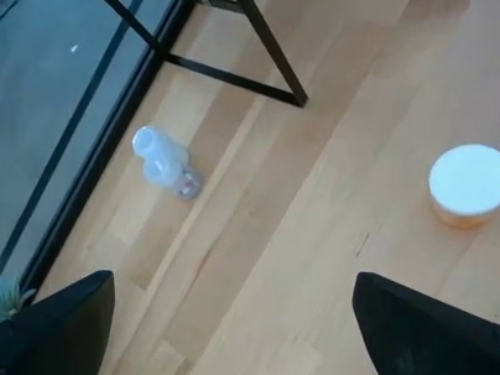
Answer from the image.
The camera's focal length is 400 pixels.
What's the sideways correction so the jaws line up with the white cap at <472, 186> (inches)? Just the number. Count left as positive.
=> -6.4
How far away along the pointing direction is the white cap at <472, 186> from the gripper fingertips (inches)? Just the number.
=> 5.8
